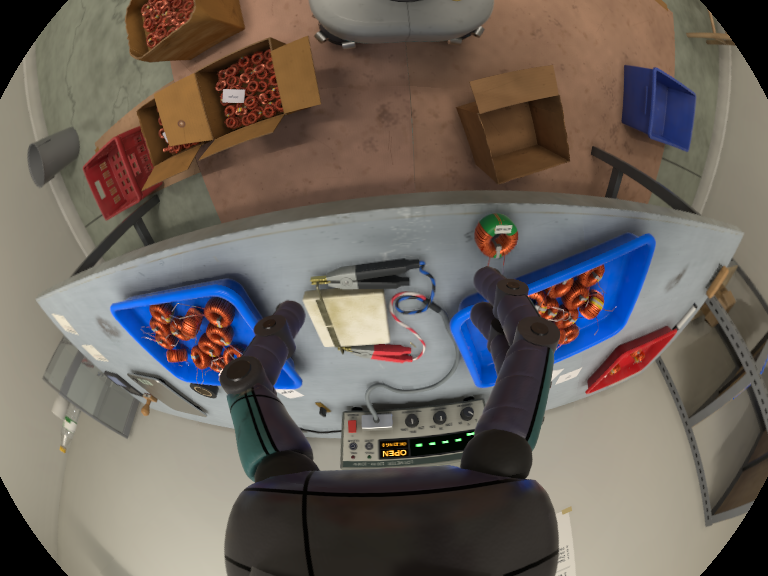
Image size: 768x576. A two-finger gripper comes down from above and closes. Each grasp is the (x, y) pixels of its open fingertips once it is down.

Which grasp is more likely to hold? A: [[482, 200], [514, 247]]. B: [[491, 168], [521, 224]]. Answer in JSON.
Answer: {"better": "A", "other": "slips"}

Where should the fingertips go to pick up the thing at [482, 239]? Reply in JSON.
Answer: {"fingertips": [[466, 249], [520, 212]]}

